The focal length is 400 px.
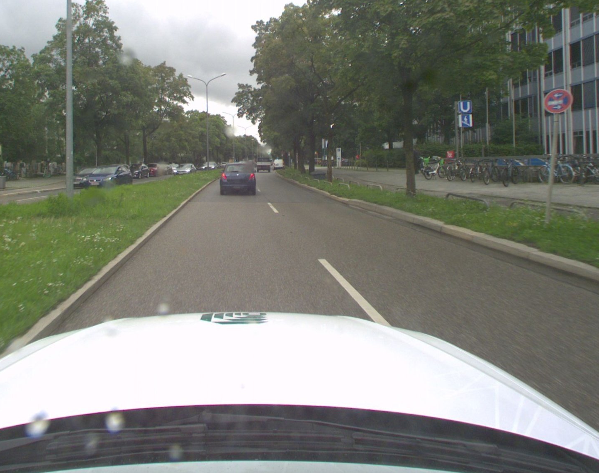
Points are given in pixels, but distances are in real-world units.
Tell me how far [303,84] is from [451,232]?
19939 millimetres

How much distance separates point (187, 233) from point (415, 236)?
473 cm

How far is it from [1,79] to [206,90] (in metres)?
19.0

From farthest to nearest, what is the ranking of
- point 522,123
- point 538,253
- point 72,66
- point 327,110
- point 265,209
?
point 522,123 → point 327,110 → point 265,209 → point 72,66 → point 538,253

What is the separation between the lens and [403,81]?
12253 millimetres

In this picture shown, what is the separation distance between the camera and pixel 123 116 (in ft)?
129

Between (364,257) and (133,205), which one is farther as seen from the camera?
(133,205)

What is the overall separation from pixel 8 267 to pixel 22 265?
19 centimetres

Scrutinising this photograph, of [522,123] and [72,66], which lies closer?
[72,66]

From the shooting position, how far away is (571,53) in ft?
107

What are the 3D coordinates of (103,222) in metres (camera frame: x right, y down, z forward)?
(-4.24, -0.23, 8.18)

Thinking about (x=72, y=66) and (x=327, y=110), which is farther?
(x=327, y=110)

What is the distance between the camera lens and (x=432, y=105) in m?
36.3

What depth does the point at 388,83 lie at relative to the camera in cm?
1186

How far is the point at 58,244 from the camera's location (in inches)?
237

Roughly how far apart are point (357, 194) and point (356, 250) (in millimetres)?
10130

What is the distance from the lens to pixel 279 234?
8700 millimetres

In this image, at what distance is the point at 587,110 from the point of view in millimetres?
31956

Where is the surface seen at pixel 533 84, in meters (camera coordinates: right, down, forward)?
(19.92, -13.24, 37.37)

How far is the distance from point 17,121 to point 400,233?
143ft

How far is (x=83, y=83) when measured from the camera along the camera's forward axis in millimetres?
32842

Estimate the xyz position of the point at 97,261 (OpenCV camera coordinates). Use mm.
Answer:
(-2817, 378, 5348)

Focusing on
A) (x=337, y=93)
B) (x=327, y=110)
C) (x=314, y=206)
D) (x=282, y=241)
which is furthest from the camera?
(x=327, y=110)
